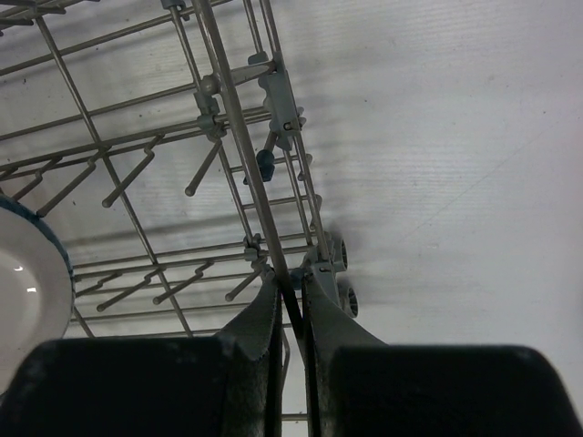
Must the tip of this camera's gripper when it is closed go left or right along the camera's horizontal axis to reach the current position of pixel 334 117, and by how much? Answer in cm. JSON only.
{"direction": "right", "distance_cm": 2.6}

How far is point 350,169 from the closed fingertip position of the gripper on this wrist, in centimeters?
13.3

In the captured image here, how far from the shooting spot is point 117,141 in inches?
10.57

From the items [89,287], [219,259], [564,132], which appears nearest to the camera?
[564,132]

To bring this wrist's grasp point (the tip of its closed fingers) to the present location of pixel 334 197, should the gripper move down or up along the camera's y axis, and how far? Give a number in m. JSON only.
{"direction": "up", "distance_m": 0.039}

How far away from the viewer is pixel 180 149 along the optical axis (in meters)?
0.275

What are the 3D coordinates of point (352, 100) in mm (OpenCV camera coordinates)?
(36, -83, 240)

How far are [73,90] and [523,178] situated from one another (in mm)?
321

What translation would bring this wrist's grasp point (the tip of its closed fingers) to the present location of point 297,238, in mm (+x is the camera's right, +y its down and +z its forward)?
(0, -7, 137)

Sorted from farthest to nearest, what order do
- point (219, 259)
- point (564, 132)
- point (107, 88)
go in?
1. point (219, 259)
2. point (107, 88)
3. point (564, 132)

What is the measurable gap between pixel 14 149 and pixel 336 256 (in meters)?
0.284

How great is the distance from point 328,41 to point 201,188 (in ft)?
0.474

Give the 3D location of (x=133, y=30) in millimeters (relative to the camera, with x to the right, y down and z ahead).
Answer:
(-108, -127, 232)

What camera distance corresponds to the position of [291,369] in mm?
372

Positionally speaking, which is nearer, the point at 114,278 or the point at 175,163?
the point at 175,163

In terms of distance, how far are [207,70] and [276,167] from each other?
0.081m

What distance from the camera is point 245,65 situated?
0.239 meters

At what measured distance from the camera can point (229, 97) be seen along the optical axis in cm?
11.6

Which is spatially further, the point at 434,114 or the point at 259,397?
the point at 434,114

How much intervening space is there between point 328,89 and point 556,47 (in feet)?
0.447

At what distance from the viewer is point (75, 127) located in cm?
28.0

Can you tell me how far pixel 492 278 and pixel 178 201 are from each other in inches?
10.39

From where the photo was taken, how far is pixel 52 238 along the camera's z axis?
18.3 cm

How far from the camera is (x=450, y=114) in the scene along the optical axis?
0.235m

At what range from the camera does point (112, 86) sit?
0.260m

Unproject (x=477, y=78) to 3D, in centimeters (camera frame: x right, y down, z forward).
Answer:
(11.2, -9.1, 22.3)

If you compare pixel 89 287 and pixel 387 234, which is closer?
pixel 387 234
